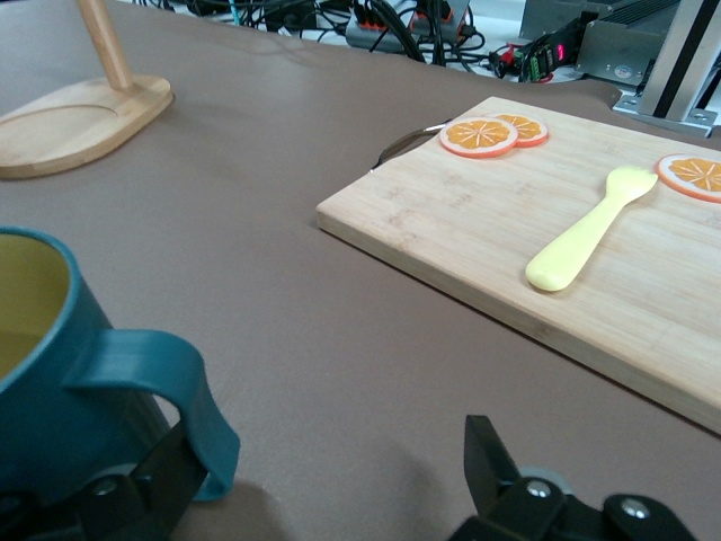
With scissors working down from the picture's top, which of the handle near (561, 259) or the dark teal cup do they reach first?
the handle
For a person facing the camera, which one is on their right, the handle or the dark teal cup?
the dark teal cup
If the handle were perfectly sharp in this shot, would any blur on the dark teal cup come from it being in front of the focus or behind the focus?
in front of the focus
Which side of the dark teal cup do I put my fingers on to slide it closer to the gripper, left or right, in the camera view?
left
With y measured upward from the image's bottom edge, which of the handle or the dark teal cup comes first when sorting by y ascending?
the dark teal cup
